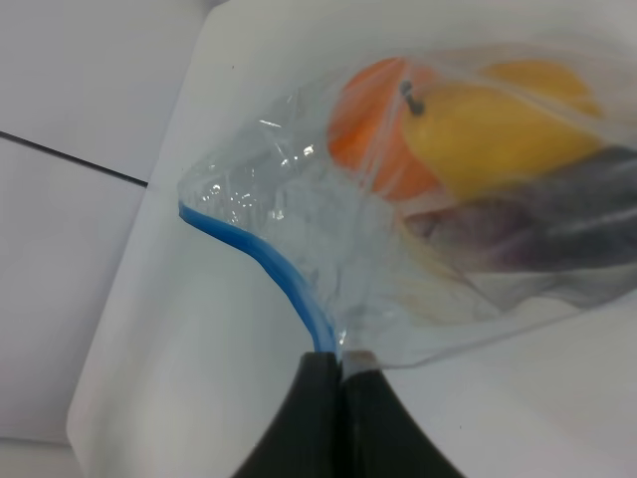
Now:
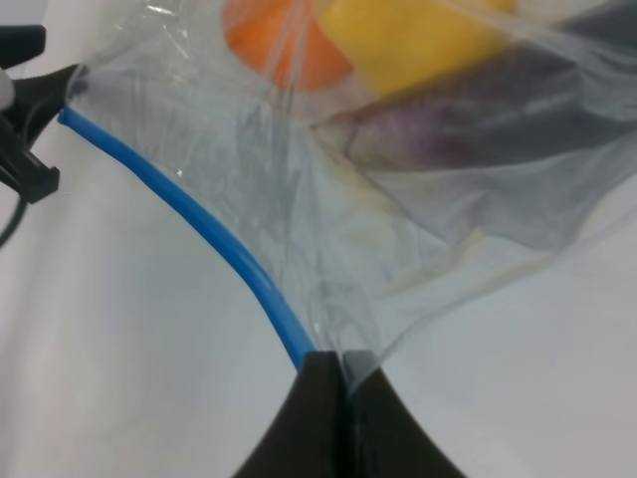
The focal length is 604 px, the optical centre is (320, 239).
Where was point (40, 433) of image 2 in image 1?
out of view
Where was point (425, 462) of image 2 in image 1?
on the gripper
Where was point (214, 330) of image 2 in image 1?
hidden
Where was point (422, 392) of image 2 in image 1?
[572, 461]
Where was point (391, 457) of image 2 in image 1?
on the gripper
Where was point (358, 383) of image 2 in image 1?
on the gripper
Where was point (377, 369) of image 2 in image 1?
on the gripper
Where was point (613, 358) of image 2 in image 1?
out of view
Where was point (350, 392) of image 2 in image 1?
on the gripper
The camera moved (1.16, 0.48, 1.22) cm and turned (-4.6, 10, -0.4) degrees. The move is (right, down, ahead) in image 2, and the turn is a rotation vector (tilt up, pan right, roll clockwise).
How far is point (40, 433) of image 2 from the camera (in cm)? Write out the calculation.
Same point in image 1: out of view, so can't triangulate
Depth ≈ 38.1 cm
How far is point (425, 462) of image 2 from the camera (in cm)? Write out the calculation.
Same point in image 1: it moves with the camera, so can't triangulate
Depth ≈ 8.0 cm
